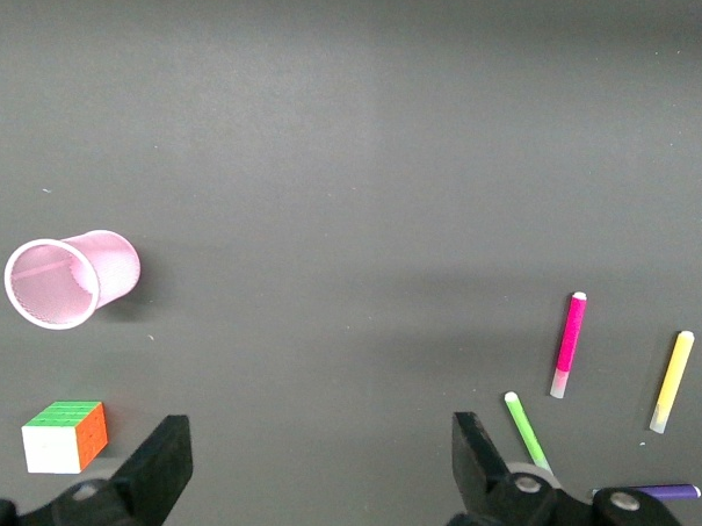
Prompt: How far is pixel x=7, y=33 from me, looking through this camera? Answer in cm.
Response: 47

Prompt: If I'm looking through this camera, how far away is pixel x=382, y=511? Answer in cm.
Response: 59

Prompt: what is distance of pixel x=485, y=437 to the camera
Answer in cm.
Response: 13

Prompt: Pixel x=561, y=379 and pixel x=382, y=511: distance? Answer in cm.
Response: 29

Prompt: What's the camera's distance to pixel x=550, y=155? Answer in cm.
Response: 49

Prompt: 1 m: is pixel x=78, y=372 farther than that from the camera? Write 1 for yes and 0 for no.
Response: 0

